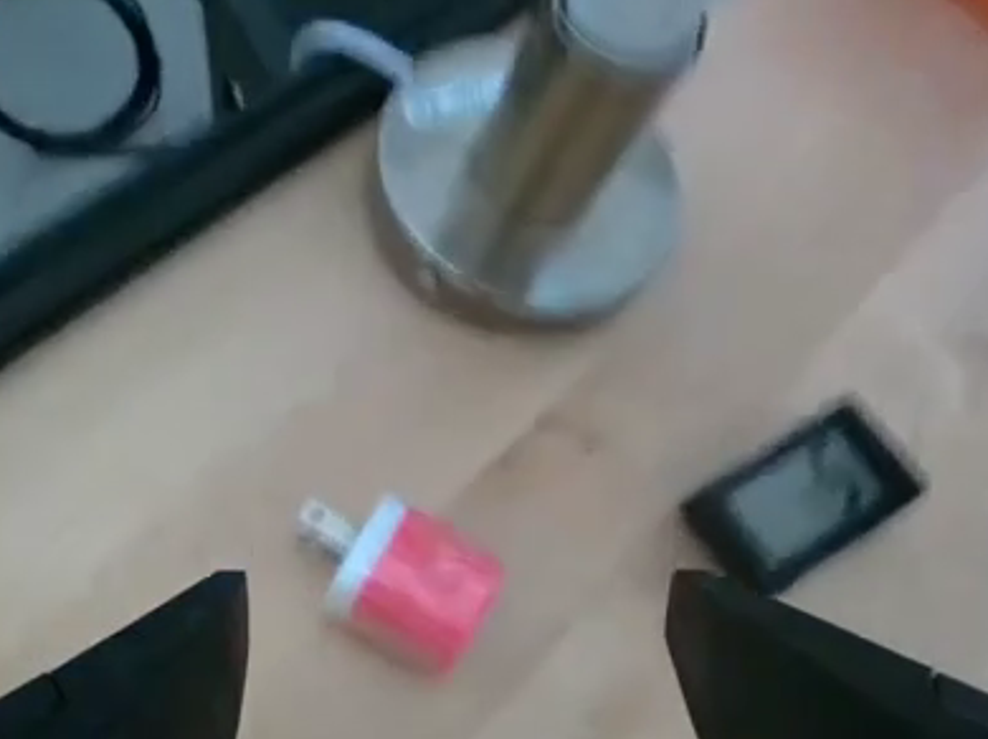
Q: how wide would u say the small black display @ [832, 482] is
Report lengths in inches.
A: 1.3 inches
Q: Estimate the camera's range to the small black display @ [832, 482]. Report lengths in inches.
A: 8.9 inches
